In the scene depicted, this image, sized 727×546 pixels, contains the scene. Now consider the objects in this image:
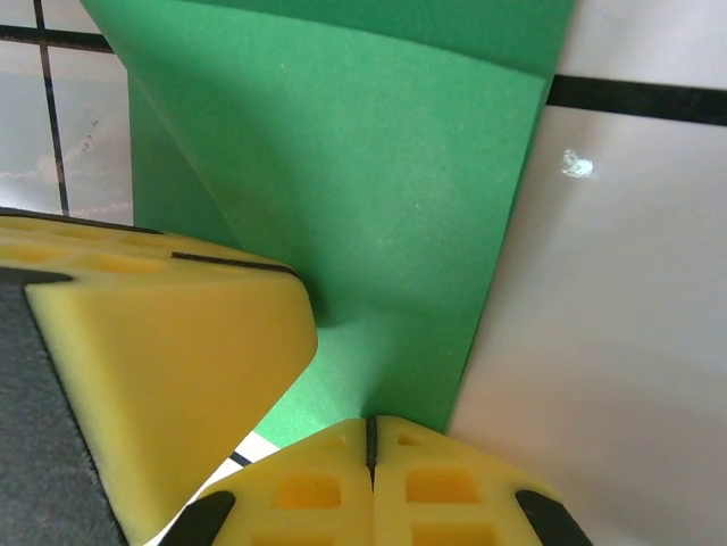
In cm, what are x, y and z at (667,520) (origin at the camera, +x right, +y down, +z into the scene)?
(4.7, 3.8, 6.9)

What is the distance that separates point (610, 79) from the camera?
57 mm

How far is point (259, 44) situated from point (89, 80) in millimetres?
66

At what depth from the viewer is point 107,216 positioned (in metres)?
0.12

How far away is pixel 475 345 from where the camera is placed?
0.08 m

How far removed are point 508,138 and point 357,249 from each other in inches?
1.21

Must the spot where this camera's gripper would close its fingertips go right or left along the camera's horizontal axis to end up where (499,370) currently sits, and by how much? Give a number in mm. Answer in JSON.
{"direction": "right", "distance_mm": 21}

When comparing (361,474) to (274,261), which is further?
(274,261)

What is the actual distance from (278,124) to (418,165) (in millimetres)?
26

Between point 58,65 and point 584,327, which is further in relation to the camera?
point 58,65

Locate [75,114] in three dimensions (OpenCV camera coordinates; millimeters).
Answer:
(-77, -44, 120)

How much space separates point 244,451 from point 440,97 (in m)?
0.10

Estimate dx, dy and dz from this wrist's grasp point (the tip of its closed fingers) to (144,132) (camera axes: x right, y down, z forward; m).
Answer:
(-0.054, -0.069, 0.014)

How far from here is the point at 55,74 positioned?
4.70 inches

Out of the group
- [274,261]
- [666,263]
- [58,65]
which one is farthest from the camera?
[58,65]

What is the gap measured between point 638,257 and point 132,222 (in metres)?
0.12

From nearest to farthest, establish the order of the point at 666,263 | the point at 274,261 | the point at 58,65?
the point at 666,263, the point at 274,261, the point at 58,65

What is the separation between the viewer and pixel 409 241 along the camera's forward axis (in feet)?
0.24

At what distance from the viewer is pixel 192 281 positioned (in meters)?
0.06

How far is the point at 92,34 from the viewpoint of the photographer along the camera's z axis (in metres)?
0.11

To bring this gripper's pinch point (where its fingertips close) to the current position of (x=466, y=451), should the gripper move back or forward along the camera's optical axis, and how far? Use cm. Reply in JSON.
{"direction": "back", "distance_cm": 1.9}

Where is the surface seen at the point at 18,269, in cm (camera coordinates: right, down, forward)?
(-3.9, -0.1, 5.1)

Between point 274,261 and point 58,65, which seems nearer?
point 274,261

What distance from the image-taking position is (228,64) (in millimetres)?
78

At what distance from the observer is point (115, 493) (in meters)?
0.05

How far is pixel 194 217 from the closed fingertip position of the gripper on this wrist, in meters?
0.07

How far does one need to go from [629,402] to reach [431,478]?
0.106 feet
